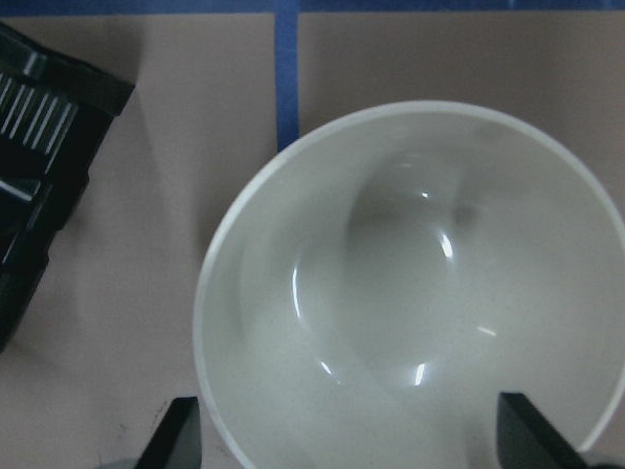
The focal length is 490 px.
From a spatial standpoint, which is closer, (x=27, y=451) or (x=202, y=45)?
(x=202, y=45)

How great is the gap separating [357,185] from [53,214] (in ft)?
0.418

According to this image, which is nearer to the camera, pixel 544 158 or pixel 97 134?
pixel 544 158

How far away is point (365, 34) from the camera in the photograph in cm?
20.5

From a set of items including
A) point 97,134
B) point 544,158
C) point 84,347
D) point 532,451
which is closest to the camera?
point 532,451

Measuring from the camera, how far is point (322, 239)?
219 millimetres

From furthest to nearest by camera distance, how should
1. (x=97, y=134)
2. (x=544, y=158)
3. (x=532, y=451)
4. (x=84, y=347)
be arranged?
(x=84, y=347) > (x=97, y=134) > (x=544, y=158) > (x=532, y=451)

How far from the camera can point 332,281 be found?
0.224 metres

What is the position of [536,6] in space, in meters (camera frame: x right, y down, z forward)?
(0.095, -0.097, 0.205)

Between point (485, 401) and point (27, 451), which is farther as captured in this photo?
point (27, 451)

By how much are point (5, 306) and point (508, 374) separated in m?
0.212

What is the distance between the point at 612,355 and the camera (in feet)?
0.573

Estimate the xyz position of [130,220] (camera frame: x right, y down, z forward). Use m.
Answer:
(-0.081, -0.006, 0.216)

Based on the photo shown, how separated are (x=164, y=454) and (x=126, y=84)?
0.146 metres

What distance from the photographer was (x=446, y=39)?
0.679 feet

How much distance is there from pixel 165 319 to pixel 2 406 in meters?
0.090

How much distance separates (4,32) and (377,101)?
0.138 metres

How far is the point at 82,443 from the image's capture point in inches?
9.23

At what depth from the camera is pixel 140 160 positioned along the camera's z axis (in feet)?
0.693

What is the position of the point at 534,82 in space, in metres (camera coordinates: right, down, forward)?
(0.097, -0.067, 0.212)

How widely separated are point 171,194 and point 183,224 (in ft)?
0.048

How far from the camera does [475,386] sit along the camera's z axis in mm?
214

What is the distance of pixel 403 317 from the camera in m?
0.230
